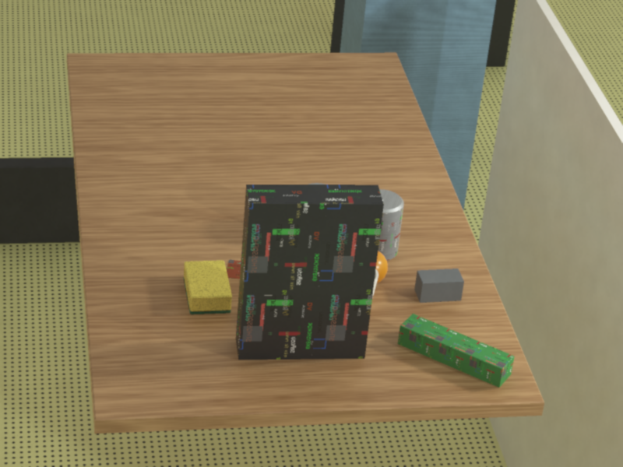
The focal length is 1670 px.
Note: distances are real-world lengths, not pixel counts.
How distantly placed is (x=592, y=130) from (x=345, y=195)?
789 mm

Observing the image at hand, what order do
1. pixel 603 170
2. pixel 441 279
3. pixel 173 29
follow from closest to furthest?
1. pixel 441 279
2. pixel 603 170
3. pixel 173 29

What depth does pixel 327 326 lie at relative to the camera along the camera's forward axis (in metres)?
2.655

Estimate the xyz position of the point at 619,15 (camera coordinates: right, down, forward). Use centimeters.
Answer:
(107.1, -76.0, 579.6)

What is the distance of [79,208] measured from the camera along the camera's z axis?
3.005 meters

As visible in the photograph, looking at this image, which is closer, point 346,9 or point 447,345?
point 447,345

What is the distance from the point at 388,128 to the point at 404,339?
2.371ft

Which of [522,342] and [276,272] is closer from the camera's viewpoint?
[276,272]

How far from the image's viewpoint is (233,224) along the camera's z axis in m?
3.001

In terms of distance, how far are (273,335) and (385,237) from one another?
353 mm

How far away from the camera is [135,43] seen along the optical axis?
5326 millimetres

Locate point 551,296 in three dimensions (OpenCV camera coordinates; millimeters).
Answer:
(493, 130, 3419)

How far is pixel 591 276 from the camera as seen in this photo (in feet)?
10.430

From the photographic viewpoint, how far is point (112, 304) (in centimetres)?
276.9

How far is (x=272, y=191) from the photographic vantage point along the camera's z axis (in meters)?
2.540

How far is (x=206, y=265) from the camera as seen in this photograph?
9.264 ft

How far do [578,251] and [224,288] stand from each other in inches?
32.36
